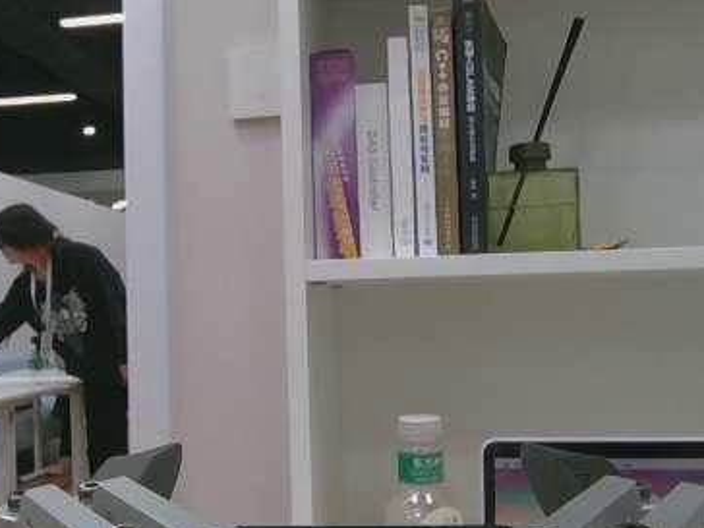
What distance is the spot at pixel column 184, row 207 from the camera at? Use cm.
The camera is 93.1 centimeters from the spot at pixel column 184, row 207.
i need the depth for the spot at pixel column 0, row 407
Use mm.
2955 millimeters or so.
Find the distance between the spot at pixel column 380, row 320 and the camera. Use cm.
Estimated at 89.1 centimeters.
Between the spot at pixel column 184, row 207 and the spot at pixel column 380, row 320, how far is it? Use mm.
That's roughly 277 millimeters.
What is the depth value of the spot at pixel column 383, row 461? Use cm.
Approximately 88.3 centimeters.
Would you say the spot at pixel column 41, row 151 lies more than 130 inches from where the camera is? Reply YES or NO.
YES
